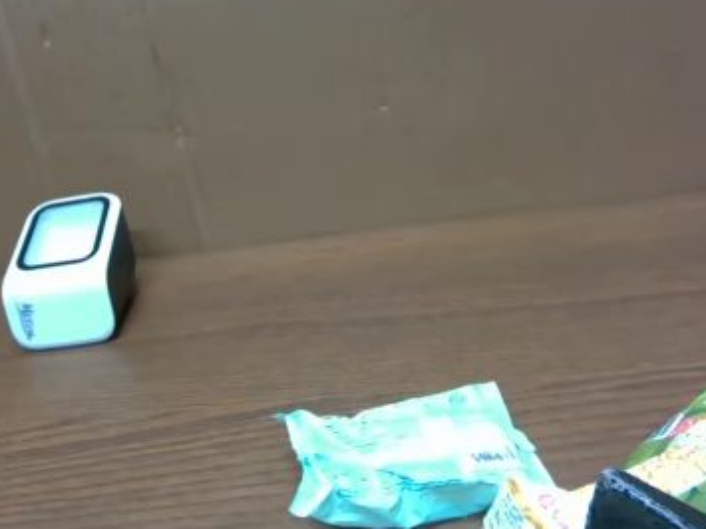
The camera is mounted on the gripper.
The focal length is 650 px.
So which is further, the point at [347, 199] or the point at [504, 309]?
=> The point at [347, 199].
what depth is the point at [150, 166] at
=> 620mm.
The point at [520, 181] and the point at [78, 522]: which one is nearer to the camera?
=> The point at [78, 522].
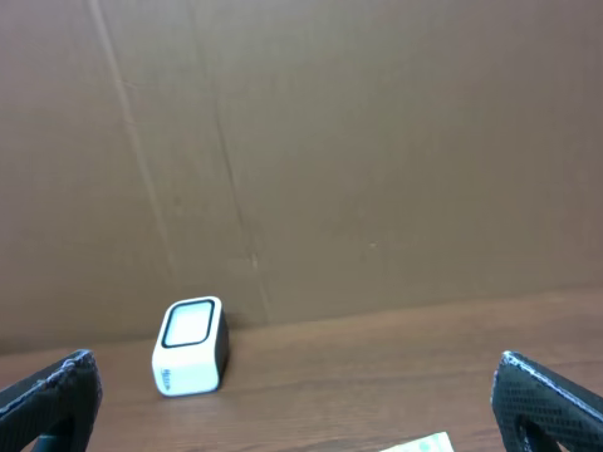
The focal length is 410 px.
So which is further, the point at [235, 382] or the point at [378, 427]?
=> The point at [235, 382].
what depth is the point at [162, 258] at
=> 696mm.
